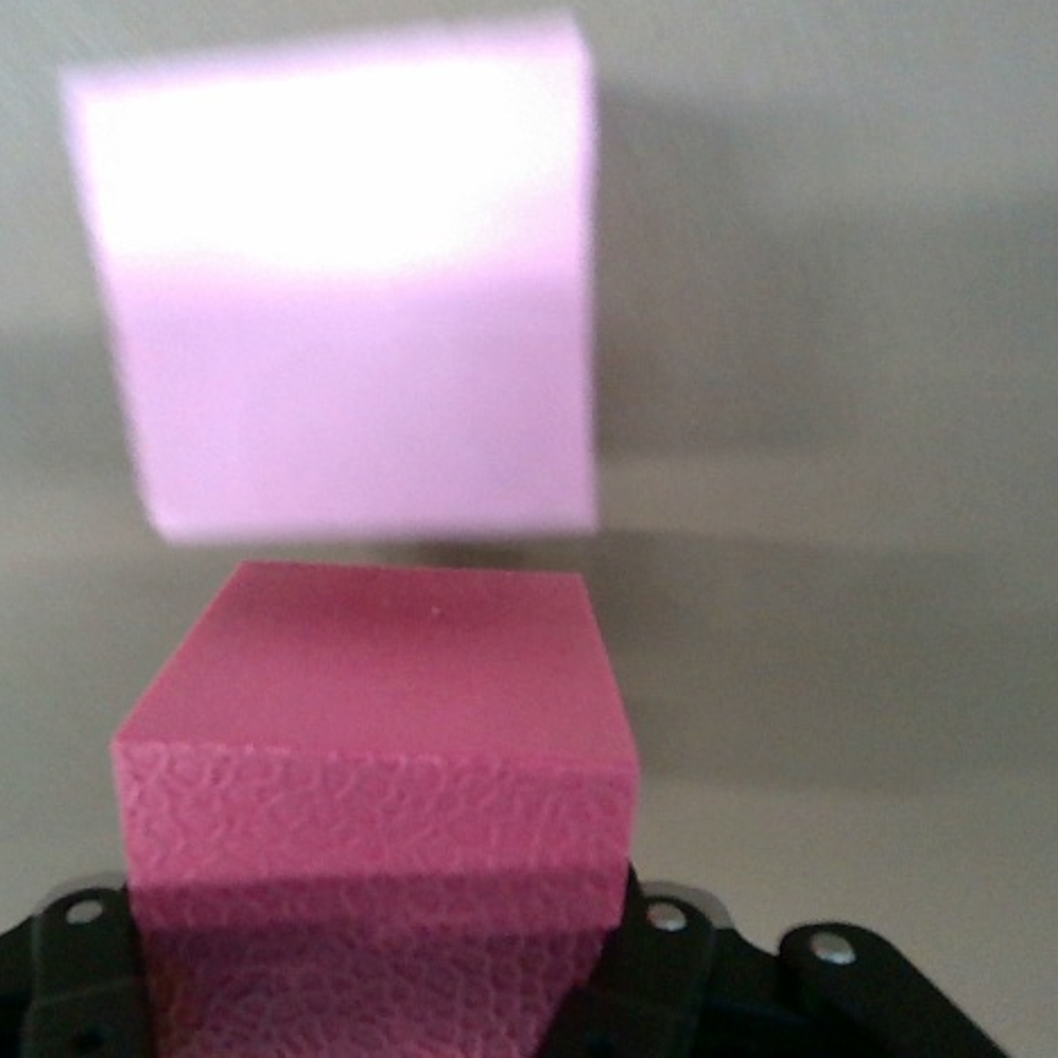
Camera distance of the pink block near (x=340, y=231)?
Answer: Its depth is about 10.3 centimeters.
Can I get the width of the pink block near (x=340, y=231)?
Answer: Probably around 5.9 centimeters.
